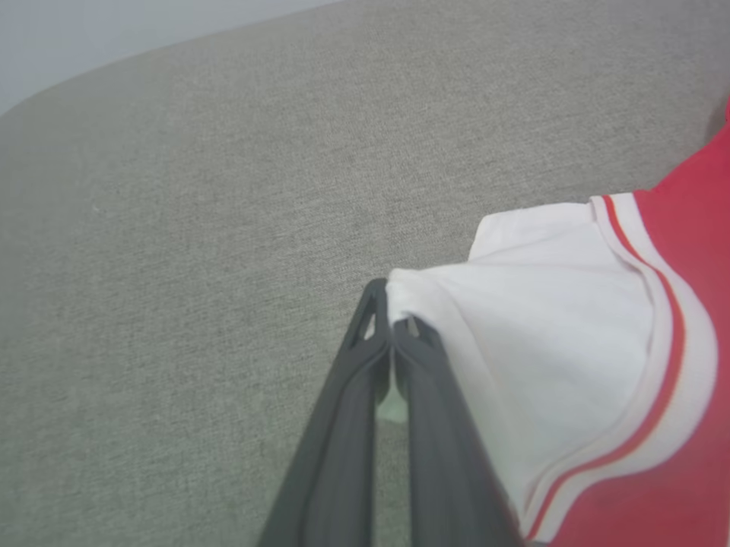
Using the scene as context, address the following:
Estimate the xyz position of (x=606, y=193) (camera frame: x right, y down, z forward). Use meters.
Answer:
(0.119, -0.040, 0.170)

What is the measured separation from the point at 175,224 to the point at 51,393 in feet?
0.317

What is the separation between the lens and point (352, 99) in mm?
245

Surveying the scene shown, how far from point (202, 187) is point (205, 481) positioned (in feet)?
0.510

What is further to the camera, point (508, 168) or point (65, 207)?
point (65, 207)

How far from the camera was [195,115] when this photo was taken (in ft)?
0.901

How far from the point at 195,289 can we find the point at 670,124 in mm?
267

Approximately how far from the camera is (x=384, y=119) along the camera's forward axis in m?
0.228

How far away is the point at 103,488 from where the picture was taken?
15.7 cm

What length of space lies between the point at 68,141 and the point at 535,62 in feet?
1.150

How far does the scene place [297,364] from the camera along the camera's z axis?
6.41 inches

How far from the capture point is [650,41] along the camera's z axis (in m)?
0.222

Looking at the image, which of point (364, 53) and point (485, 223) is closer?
point (485, 223)

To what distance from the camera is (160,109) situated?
0.956 feet

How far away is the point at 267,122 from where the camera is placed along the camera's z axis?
0.250 metres

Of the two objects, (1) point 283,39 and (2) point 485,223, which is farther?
(1) point 283,39

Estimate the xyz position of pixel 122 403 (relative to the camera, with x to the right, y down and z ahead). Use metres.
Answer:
(-0.104, 0.056, 0.172)

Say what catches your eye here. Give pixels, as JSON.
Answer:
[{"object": "white sleeve", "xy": [549, 319]}]
